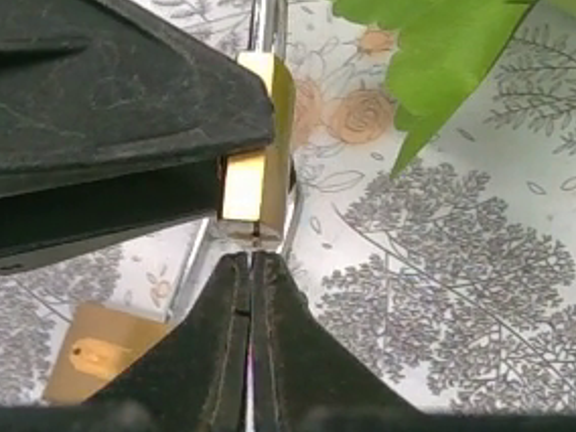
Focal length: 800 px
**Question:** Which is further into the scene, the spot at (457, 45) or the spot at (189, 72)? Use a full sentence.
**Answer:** Between the spot at (457, 45) and the spot at (189, 72), the object deeper in the scene is the spot at (457, 45).

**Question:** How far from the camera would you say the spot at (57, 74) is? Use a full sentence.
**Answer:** The camera sees the spot at (57, 74) at a depth of 13.6 centimeters.

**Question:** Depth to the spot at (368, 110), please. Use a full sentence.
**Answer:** The camera is separated from the spot at (368, 110) by 33.6 centimeters.

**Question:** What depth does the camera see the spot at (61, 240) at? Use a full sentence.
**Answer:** The spot at (61, 240) appears at a camera distance of 17.6 centimeters.

